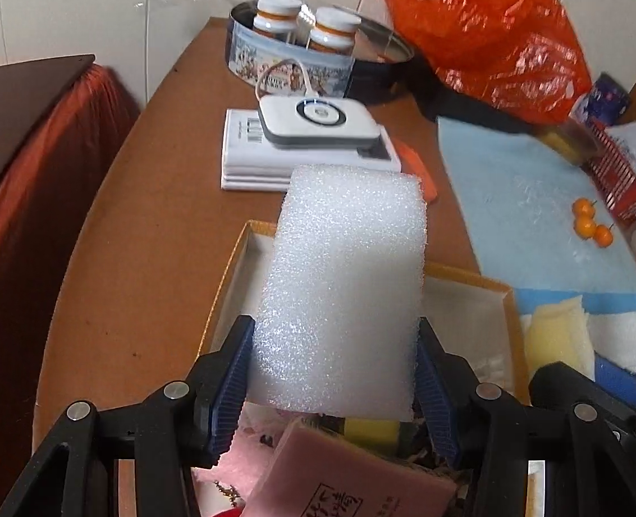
The camera is separated from the cluttered brown bench at (156, 191) by ten inches.
The vector from the cluttered brown bench at (156, 191) to the white foam block at (347, 281) has a length of eight inches.
The segment joining the spot at (438, 289) and the open gold-edged box at (246, 259) has a length of six inches.
The white foam block at (347, 281) lies at roughly four inches from the camera.
The front-to-back separation from the spot at (438, 289) back to the spot at (204, 109) is three inches.
The open gold-edged box at (246, 259) has a depth from the camera of nine inches.
